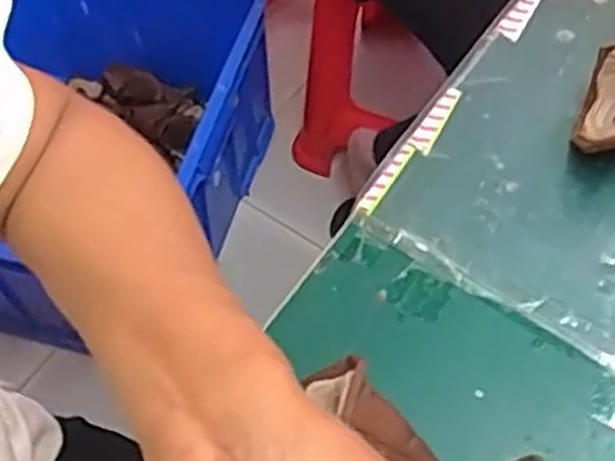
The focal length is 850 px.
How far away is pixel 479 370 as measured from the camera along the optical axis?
406 mm

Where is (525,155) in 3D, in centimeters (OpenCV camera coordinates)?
(12.0, -4.2, 46.7)

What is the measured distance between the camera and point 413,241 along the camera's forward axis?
442 millimetres

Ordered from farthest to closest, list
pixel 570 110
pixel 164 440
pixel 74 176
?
pixel 570 110 → pixel 74 176 → pixel 164 440

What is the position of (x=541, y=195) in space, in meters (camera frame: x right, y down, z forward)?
(0.125, -0.019, 0.454)

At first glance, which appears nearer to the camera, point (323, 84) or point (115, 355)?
point (115, 355)

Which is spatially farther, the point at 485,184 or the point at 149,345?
the point at 485,184

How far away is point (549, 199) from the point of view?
453mm

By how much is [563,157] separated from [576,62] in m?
0.071

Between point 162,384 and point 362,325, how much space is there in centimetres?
16.4

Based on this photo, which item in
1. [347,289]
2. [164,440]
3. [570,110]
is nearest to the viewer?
[164,440]

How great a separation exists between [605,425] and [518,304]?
68 millimetres

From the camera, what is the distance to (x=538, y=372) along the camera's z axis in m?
0.405

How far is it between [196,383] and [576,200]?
26.7 cm

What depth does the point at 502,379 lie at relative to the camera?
1.325 ft

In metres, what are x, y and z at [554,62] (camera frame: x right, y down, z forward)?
(0.148, -0.101, 0.502)

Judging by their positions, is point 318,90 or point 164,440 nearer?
point 164,440

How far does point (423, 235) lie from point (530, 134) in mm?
91

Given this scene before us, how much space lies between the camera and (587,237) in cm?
44.0

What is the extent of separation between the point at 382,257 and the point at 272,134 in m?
0.976

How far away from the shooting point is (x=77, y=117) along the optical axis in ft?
1.259

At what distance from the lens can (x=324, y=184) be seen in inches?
53.63

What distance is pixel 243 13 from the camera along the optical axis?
3.785 ft
